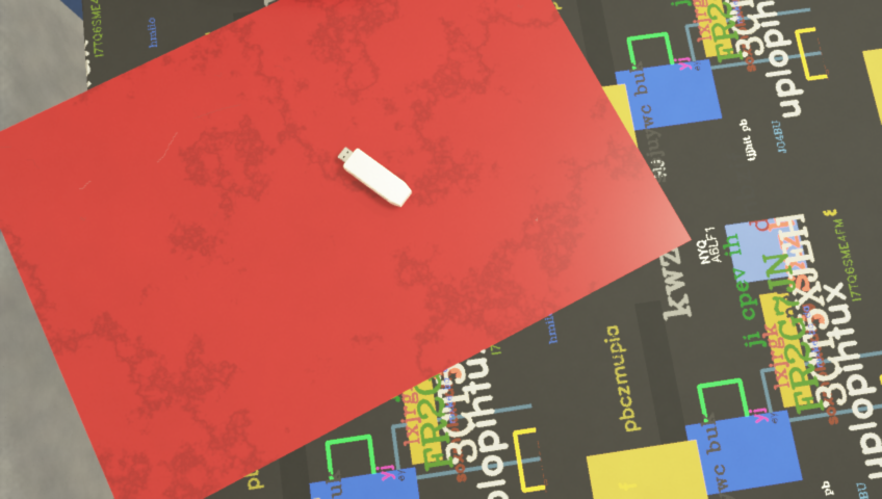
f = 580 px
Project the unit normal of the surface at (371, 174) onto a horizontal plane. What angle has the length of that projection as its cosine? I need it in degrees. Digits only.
90
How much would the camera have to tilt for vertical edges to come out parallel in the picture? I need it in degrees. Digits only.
82
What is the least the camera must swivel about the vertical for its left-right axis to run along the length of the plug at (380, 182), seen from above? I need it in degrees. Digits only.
37
